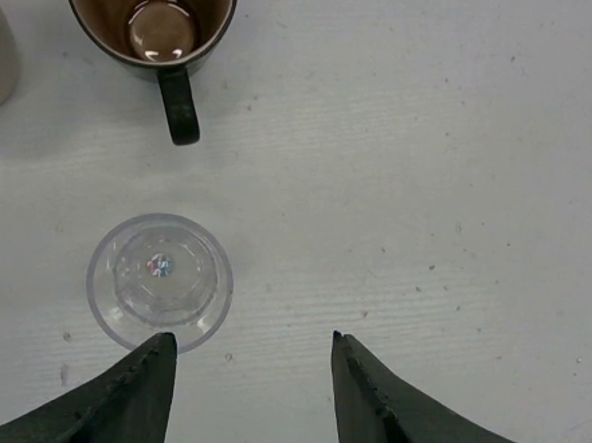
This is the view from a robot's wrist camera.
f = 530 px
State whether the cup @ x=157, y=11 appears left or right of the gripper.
left
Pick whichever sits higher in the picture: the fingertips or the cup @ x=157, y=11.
the cup @ x=157, y=11
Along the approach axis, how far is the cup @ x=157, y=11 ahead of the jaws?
8.3 in
